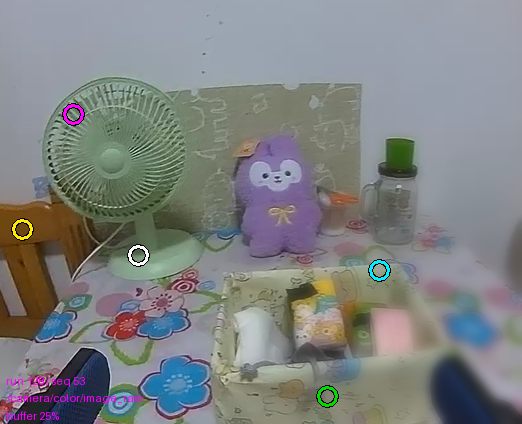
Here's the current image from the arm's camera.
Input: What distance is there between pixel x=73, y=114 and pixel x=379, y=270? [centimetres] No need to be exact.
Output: 44
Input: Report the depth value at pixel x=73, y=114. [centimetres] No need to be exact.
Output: 48
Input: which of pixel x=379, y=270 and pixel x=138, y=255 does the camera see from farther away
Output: pixel x=138, y=255
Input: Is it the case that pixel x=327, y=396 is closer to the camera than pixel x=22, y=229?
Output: yep
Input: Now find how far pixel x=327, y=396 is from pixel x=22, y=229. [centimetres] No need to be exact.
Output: 72
